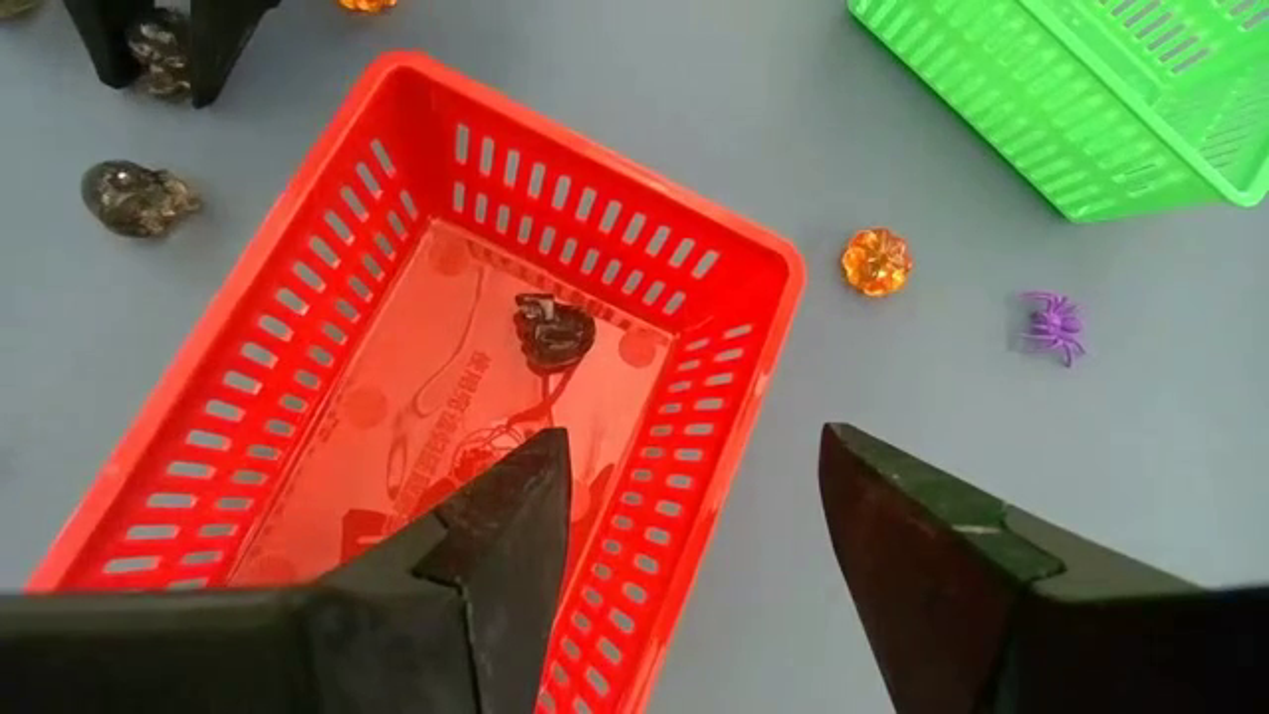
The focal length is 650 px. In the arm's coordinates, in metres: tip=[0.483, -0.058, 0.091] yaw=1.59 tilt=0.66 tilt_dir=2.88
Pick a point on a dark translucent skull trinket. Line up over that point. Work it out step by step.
Dark translucent skull trinket: pixel (139, 199)
Where the gripper would land: (608, 491)
Offset right in the picture ≈ -0.131 m
Offset up in the picture ≈ 0.075 m
Picture right, in the arm's axes = (cos(yaw), sin(yaw)) = (cos(1.59), sin(1.59)) = (-0.019, 1.000)
Picture up, in the arm's axes = (-sin(yaw), cos(yaw)) = (-1.000, -0.019)
Move = offset right · picture right + offset up · picture up = -0.131 · (-0.019, 1.000) + 0.075 · (-1.000, -0.019) = (-0.073, -0.132) m
New position = tip + move = (0.483, -0.058) + (-0.073, -0.132) = (0.410, -0.190) m
Distance to move = √((-0.073)² + (-0.132)²) = 0.151 m
Lined up already (within 0.02 m)? 0.151 ≥ 0.02, so no
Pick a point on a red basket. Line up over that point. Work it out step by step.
Red basket: pixel (349, 389)
Where the gripper would land: (608, 491)
Offset right in the picture ≈ -0.074 m
Offset up in the picture ≈ 0.027 m
Picture right, in the arm's axes = (cos(yaw), sin(yaw)) = (cos(1.59), sin(1.59)) = (-0.019, 1.000)
Picture up, in the arm's axes = (-sin(yaw), cos(yaw)) = (-1.000, -0.019)
Move = offset right · picture right + offset up · picture up = -0.074 · (-0.019, 1.000) + 0.027 · (-1.000, -0.019) = (-0.026, -0.075) m
New position = tip + move = (0.483, -0.058) + (-0.026, -0.075) = (0.457, -0.133) m
Distance to move = √((-0.026)² + (-0.075)²) = 0.079 m
Lined up already (within 0.02 m)? 0.079 ≥ 0.02, so no
